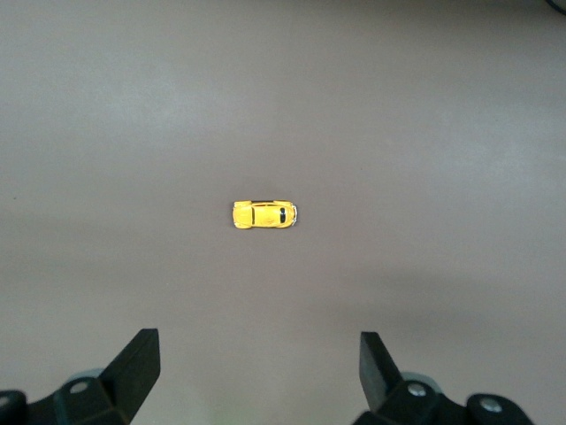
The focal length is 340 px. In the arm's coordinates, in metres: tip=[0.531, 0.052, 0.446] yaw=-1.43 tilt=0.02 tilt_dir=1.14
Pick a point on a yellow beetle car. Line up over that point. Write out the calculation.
Yellow beetle car: at (278, 214)
Going straight down, the gripper lands at: (281, 224)
Error right in the picture ≈ -0.006 m
Error up in the picture ≈ 0.017 m
Picture right, in the arm's axes = (cos(yaw), sin(yaw)) = (cos(-1.43), sin(-1.43)) = (0.140, -0.990)
Picture up, in the arm's axes = (-sin(yaw), cos(yaw)) = (0.990, 0.140)
Move = error right × picture right + error up × picture up = -0.006 × (0.140, -0.990) + 0.017 × (0.990, 0.140) = (0.016, 0.008) m
Target = tip + move = (0.531, 0.052) + (0.016, 0.008) = (0.547, 0.060) m
Distance to move = √(0.016² + 0.008²) = 0.018 m
Lined up to begin with (within 0.02 m)? 0.018 < 0.02, so yes
